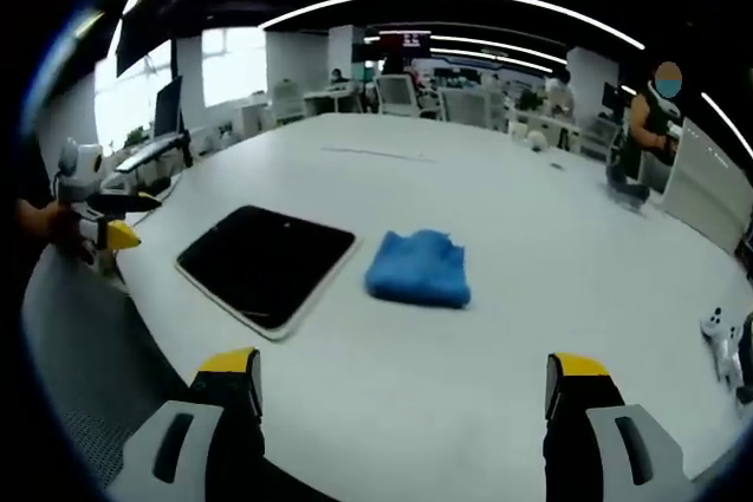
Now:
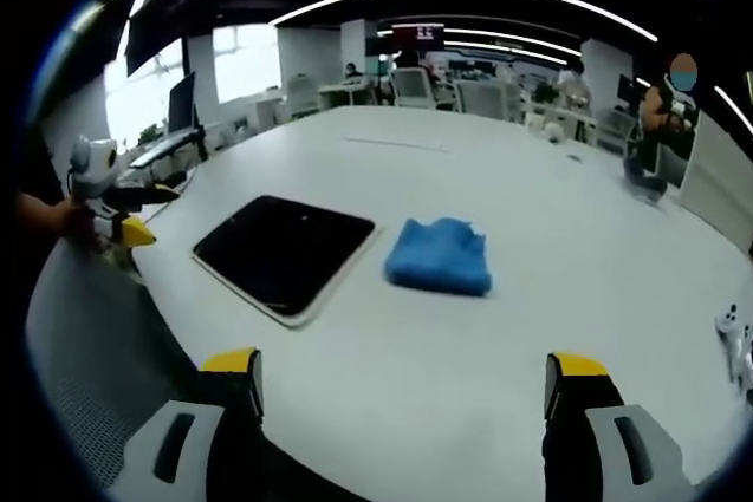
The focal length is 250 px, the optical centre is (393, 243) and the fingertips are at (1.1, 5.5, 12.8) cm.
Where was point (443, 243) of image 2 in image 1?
[422, 255]
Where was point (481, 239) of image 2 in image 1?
[461, 250]
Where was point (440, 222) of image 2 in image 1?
[419, 234]
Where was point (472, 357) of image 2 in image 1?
[453, 368]
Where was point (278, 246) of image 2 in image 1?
[260, 257]
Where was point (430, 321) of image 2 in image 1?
[411, 334]
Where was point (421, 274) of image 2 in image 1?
[401, 287]
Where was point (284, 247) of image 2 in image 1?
[266, 258]
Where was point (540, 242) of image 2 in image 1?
[520, 252]
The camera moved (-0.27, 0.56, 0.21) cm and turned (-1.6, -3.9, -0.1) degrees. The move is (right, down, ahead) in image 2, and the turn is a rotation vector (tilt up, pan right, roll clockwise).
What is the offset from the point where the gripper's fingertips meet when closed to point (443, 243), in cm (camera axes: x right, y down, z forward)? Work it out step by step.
In image 1: (422, 255)
Lens distortion: small
Corrected for the turn = (422, 255) rotated by (1.6, 3.9, 0.1) degrees = (439, 248)
Parallax in y = 248 - 243 = 5 px, too small to triangulate
Depth ≈ 24.6 cm
Right of the camera = (x - centre x) · depth / focal length = (443 - 393) · 24.6 / 250 = 4.9 cm
Down from the camera = (y - centre y) · depth / focal length = (243 - 243) · 24.6 / 250 = 0.0 cm
Offset = (right, down, depth) - fingertips = (4.9, 0.0, 24.6) - (1.1, 5.5, 12.8) = (3.8, -5.5, 11.8) cm
Between the fingers? no
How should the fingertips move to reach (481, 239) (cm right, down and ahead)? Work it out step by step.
In image 1: (461, 250)
Lens distortion: small
Corrected for the turn = (461, 250) rotated by (1.6, 3.9, 0.1) degrees = (480, 243)
Parallax in y = 243 - 239 = 4 px, too small to triangulate
Depth ≈ 26.1 cm
Right of the camera ≈ 9.6 cm
Down from the camera ≈ -0.5 cm
Offset = (right, down, depth) - fingertips = (9.6, -0.5, 26.1) - (1.1, 5.5, 12.8) = (8.5, -6.0, 13.3) cm
Between the fingers? no
